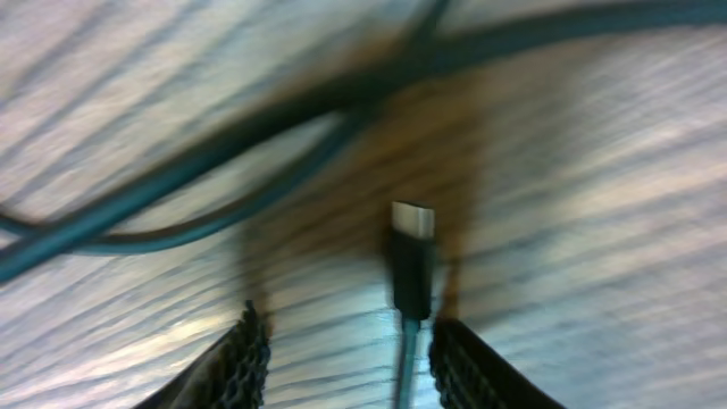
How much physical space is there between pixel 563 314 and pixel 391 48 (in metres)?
0.075

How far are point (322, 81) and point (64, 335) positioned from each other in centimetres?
10.9

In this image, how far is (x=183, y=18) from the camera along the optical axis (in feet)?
0.247

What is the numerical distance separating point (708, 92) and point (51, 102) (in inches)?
5.49

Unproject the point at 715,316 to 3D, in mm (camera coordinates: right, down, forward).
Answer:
(84, 27, 87)

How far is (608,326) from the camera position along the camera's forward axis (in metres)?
0.090

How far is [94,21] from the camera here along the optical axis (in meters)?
0.077

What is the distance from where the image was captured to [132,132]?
8.5 centimetres

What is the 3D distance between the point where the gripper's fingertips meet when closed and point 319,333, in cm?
1.2

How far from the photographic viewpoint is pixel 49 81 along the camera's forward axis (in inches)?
3.26

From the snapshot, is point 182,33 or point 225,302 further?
point 225,302

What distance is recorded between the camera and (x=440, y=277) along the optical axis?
0.090 meters

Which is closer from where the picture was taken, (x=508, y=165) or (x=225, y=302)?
(x=508, y=165)

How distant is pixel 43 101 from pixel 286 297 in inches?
2.90

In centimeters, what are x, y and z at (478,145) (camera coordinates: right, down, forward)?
(2.5, -1.2, 7.8)

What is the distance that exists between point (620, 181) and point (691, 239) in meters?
0.022

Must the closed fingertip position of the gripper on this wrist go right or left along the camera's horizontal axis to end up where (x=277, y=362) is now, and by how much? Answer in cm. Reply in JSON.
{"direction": "left", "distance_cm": 2.3}

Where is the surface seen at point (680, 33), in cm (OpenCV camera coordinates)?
(5.9, -3.1, 6.8)

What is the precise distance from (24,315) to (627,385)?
171 mm

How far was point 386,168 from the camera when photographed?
3.23 inches

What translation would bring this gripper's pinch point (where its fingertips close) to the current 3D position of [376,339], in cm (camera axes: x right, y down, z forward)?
(0.5, 0.2, 0.4)

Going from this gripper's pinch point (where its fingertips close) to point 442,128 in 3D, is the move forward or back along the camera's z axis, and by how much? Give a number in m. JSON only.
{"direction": "back", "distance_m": 0.017}

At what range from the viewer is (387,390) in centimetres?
10.4

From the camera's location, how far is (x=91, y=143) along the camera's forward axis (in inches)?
3.43
